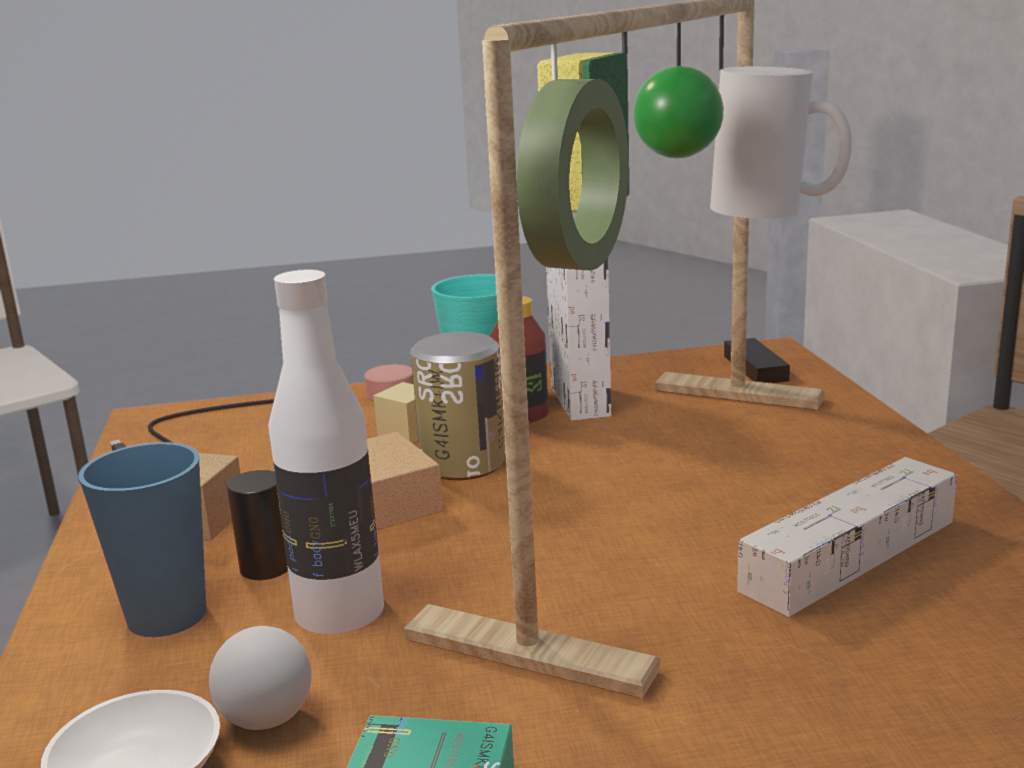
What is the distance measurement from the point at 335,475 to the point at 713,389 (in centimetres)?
49.7

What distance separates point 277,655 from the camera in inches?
23.73

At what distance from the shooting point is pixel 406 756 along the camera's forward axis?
0.553 metres

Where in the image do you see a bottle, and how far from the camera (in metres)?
[322, 469], 0.672 metres

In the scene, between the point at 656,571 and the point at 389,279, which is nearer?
the point at 656,571

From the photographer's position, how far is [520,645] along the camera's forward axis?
0.667m

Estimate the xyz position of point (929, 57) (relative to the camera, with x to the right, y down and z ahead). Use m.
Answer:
(1.505, -1.177, 3.952)

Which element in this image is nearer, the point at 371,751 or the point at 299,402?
the point at 371,751

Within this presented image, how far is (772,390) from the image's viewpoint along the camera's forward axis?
1048mm

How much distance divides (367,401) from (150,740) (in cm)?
53.2

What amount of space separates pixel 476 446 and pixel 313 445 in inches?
10.27

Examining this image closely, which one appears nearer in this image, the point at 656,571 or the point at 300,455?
the point at 300,455

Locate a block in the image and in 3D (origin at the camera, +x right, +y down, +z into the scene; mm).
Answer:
(761, 363), at (251, -21, 1104)

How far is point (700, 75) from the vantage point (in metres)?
0.794

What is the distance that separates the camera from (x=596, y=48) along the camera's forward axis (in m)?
5.293

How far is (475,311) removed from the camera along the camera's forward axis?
1042 mm

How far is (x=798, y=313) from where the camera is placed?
366.3 cm

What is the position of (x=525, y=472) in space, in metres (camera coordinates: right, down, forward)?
(0.008, 0.051, 0.627)

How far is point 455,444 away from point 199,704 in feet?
1.129
